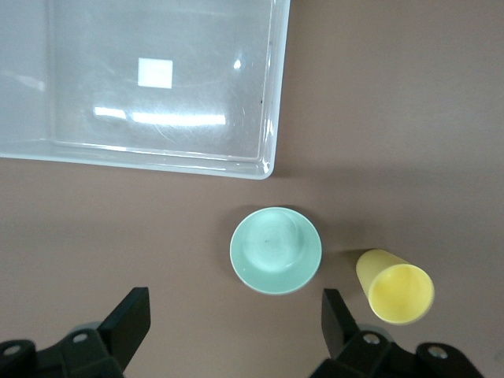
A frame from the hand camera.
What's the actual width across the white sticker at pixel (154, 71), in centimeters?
4.7 cm
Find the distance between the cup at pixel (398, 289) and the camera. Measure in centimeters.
41.3 cm
